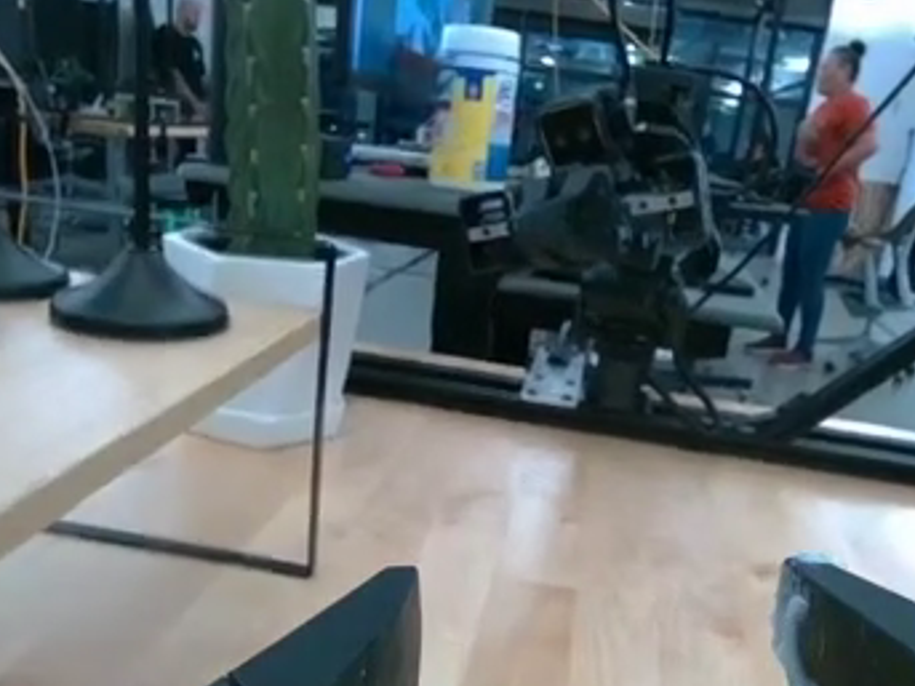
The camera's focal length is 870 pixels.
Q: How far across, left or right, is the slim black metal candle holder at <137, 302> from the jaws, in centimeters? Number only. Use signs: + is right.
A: -15.7
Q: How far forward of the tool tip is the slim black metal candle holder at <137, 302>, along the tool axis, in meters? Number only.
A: 0.236
